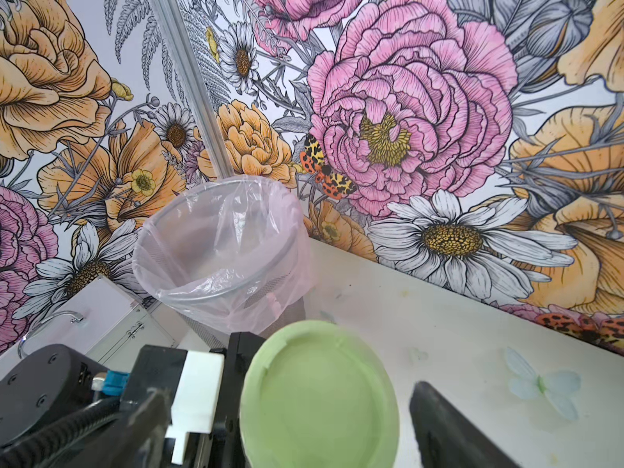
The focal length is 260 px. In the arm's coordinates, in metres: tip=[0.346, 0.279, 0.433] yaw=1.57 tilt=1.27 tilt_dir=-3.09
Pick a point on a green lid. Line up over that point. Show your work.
Green lid: pixel (318, 408)
Where the gripper would land: (307, 429)
Offset right in the image ≈ 0.006 m
Offset up in the image ≈ 0.009 m
Image right, in the arm's axes = (cos(yaw), sin(yaw)) = (cos(1.57), sin(1.57)) = (0.001, 1.000)
Image up, in the arm's axes = (-sin(yaw), cos(yaw)) = (-1.000, 0.001)
Move = offset right * image right + offset up * image up = 0.006 * (0.001, 1.000) + 0.009 * (-1.000, 0.001) = (-0.009, 0.006) m
Target = tip + move = (0.346, 0.279) + (-0.009, 0.006) = (0.337, 0.285) m
Distance to move = sqrt((-0.009)^2 + 0.006^2) = 0.011 m
Lined up before the move (within 0.02 m)? 0.011 < 0.02, so yes
